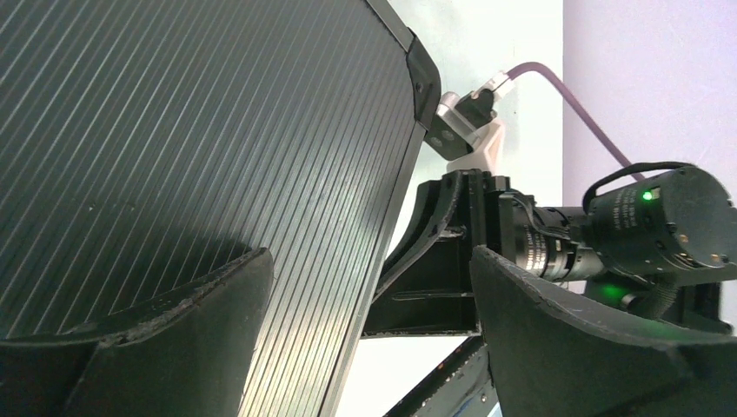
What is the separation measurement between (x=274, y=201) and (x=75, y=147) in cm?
6.5

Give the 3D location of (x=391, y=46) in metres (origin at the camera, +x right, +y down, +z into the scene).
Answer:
(0.011, -0.084, 0.191)

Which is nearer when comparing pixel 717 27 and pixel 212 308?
pixel 212 308

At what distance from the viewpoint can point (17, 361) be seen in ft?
0.151

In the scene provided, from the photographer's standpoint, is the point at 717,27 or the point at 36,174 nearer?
the point at 36,174

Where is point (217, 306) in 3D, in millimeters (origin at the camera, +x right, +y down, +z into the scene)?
(-42, 26, 102)

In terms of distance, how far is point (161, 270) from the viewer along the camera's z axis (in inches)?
4.68

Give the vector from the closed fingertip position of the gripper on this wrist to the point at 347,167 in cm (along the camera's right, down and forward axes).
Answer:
(-0.9, -3.8, 2.6)

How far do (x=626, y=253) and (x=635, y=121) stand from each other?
2.055 ft

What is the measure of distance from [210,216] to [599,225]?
0.226m

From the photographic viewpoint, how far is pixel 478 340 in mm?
535

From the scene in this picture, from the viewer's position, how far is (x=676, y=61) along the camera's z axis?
0.649 metres

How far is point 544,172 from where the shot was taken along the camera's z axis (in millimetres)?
673

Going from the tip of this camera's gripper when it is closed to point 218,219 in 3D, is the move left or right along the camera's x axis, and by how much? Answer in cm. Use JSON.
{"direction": "left", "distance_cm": 5.2}

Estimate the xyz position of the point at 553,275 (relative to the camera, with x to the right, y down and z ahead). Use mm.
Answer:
(121, 44, 245)

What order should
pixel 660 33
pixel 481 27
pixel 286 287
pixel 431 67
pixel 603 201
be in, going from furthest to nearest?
pixel 660 33 → pixel 481 27 → pixel 603 201 → pixel 431 67 → pixel 286 287

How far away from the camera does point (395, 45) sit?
194mm

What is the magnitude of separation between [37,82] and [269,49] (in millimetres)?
72

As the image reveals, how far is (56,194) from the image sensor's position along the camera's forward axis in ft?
0.325

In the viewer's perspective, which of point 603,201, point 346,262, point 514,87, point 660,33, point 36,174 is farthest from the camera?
point 660,33

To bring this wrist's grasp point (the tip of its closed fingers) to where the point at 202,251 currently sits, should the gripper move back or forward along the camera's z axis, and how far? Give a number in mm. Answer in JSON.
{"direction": "back", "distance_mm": 21}

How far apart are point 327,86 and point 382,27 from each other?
0.162 feet

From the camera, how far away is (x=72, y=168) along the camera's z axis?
0.101 meters

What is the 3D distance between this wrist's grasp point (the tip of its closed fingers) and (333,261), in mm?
30

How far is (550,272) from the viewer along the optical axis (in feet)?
0.799

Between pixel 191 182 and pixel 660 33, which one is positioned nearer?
pixel 191 182

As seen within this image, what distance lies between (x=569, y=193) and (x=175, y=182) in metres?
0.838
